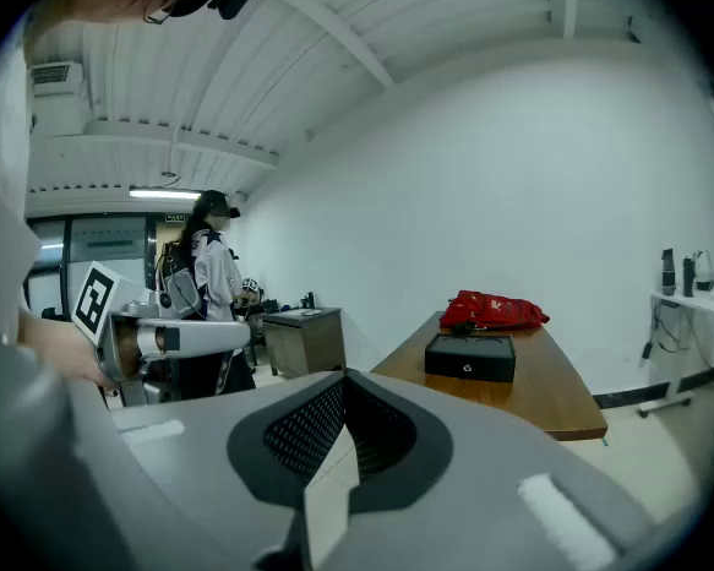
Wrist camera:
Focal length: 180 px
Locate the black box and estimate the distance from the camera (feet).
470,355, 1.4 feet
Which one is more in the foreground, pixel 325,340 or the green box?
No green box visible
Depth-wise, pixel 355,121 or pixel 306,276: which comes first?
Pixel 355,121
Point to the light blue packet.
Can't see any light blue packet
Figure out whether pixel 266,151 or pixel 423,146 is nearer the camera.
Pixel 423,146
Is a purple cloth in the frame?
No
